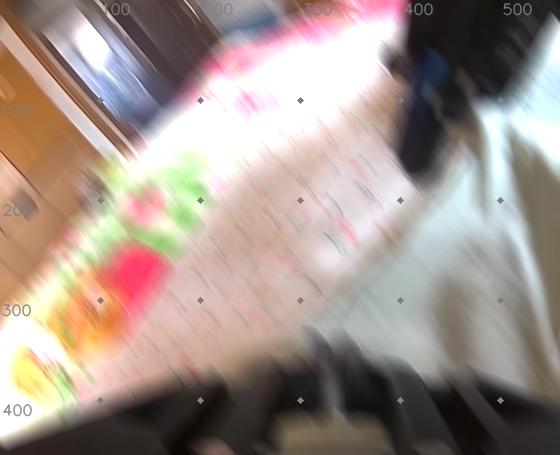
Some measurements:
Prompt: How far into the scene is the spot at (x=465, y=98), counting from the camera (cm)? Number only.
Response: 14.6

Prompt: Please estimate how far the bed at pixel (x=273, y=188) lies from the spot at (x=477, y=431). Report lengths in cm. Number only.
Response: 32.6

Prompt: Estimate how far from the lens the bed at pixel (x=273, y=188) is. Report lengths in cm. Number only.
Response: 37.3

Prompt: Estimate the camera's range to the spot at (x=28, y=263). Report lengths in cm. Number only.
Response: 169.0

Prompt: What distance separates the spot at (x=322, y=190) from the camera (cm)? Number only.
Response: 31.8

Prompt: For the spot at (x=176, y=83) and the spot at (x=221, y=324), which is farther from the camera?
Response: spot at (x=176, y=83)

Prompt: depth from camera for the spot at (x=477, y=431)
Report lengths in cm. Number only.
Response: 6.1

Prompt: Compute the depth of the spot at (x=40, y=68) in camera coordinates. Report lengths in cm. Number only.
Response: 209.7

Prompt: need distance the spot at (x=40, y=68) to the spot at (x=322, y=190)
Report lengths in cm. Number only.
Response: 272.0

